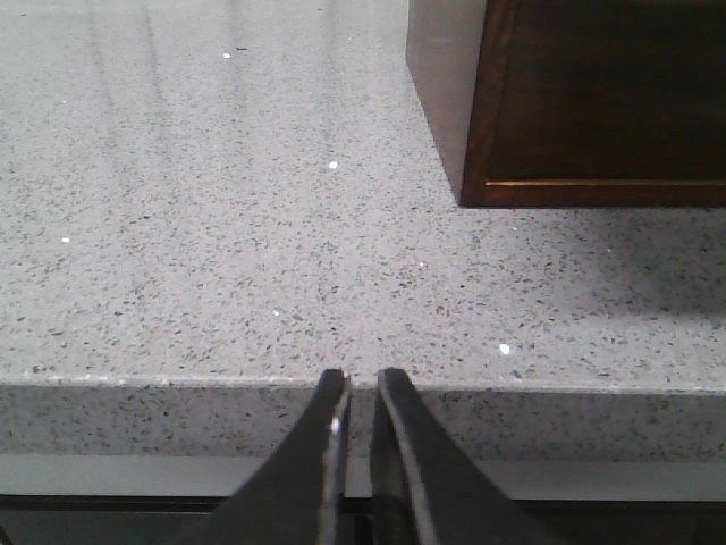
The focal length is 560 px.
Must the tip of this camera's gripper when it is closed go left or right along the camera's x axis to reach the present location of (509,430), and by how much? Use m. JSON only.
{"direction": "right", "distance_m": 0.051}

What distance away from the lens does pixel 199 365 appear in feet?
0.64

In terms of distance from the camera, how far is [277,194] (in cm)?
29.3

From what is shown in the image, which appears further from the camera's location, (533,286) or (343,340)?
(533,286)

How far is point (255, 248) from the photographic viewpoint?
0.25 meters

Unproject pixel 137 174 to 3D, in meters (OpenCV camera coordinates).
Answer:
(-0.125, -0.042, 0.311)

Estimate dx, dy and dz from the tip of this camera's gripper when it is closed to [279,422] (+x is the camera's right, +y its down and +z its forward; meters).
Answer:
(-0.029, 0.028, 0.080)

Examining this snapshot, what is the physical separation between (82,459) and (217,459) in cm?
4.8

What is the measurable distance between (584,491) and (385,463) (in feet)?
0.44

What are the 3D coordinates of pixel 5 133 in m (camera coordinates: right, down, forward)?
(-0.224, -0.073, 0.352)

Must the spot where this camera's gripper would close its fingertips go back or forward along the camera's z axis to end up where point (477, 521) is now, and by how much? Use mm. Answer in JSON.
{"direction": "back", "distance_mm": 51}

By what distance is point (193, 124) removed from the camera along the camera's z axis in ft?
1.21

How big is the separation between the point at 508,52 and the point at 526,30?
0.01 meters

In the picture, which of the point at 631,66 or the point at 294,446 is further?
the point at 631,66

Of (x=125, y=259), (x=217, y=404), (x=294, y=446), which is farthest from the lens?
(x=125, y=259)

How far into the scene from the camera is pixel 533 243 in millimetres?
257

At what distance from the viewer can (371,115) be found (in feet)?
1.27

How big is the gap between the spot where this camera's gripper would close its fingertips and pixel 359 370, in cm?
7.8

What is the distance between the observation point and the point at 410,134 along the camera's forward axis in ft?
1.18

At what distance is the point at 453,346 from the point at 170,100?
300 mm

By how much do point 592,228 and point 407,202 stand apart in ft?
0.29

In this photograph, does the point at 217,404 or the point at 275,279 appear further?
the point at 275,279

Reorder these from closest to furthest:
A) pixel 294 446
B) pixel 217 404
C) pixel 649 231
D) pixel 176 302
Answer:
pixel 294 446 → pixel 217 404 → pixel 176 302 → pixel 649 231

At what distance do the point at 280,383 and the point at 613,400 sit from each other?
111mm

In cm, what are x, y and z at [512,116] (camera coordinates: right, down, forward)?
(6.9, -6.2, 26.0)

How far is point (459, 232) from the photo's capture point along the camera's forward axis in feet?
0.87

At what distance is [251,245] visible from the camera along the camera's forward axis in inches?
10.05
